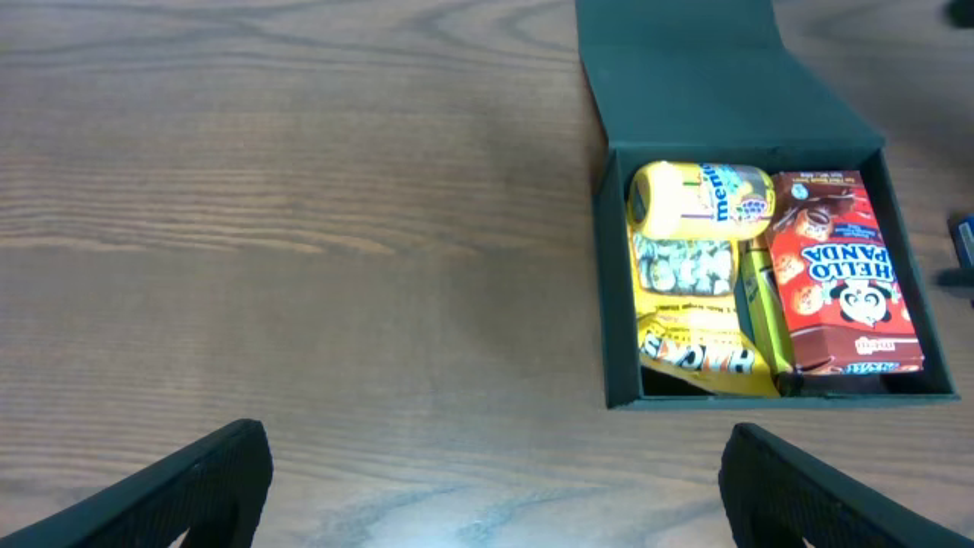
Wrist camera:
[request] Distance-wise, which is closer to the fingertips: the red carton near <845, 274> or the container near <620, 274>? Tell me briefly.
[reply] Pretty sure it's the container.
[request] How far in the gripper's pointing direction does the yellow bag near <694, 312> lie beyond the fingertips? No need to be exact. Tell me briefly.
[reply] It's 24 cm.
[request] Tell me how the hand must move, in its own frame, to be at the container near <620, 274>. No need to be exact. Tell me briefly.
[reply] You'd move 9 cm right, 8 cm down and 24 cm forward.
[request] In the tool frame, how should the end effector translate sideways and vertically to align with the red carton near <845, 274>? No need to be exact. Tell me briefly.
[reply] Go 23 cm right and 7 cm down.
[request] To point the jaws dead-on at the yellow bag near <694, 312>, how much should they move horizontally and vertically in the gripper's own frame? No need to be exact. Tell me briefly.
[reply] Move 15 cm right and 11 cm down.
